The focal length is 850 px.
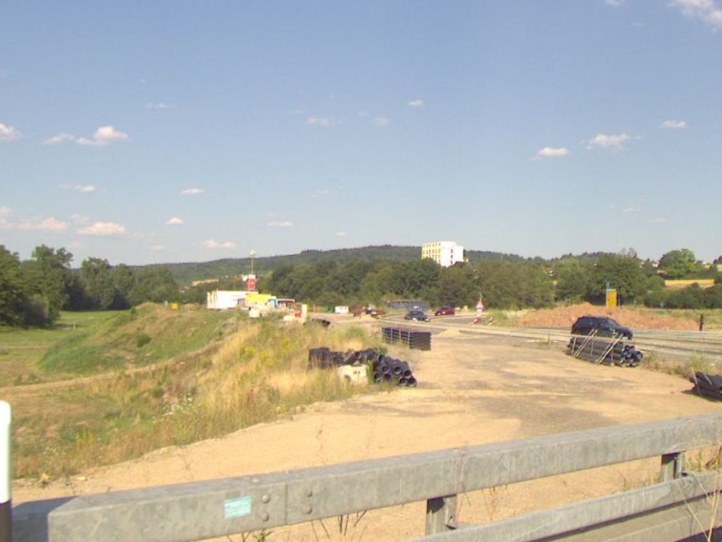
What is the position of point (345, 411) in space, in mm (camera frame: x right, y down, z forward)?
(-377, 3439, 21607)

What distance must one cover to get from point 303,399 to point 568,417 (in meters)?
9.40

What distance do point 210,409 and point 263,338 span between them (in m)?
55.1

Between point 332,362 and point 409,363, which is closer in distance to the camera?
point 332,362

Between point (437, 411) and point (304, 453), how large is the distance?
8254 millimetres

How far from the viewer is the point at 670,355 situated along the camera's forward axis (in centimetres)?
4275

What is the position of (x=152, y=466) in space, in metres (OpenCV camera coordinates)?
(-3.05, 2.76, 12.43)

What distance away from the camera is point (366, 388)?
104 feet

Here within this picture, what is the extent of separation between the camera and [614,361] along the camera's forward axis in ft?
139

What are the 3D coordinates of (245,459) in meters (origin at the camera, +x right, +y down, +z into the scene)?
(-1.79, 2.80, 13.12)

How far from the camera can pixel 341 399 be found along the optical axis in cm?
2517

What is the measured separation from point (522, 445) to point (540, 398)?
12.2 m

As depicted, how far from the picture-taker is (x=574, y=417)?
794 inches

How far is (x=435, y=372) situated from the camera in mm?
36772

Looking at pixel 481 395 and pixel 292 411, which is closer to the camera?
pixel 292 411

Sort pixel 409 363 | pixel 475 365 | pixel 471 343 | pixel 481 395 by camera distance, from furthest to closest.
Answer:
pixel 471 343, pixel 475 365, pixel 409 363, pixel 481 395

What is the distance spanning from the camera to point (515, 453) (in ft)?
45.7

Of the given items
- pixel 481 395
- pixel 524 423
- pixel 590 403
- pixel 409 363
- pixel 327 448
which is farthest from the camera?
pixel 409 363

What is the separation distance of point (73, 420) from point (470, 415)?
44.6 metres

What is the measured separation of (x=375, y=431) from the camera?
55.2 feet

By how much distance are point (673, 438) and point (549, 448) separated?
3.15 m

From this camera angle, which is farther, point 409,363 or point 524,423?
point 409,363

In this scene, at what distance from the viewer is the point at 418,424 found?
1798 cm
